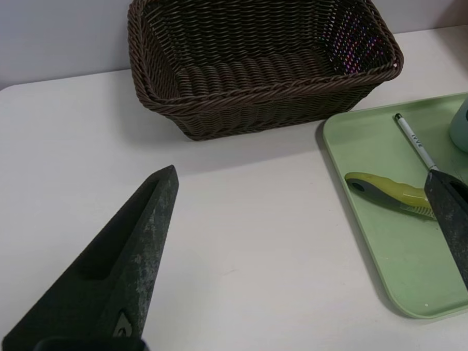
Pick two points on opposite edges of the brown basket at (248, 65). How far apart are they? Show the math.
Physical size ≈ 29.1 cm
Edges: (131, 69), (400, 69)
Size in pixels = 400 - 131 = 269 px
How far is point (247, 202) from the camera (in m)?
0.39
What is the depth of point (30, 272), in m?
0.34
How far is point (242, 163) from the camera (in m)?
0.41
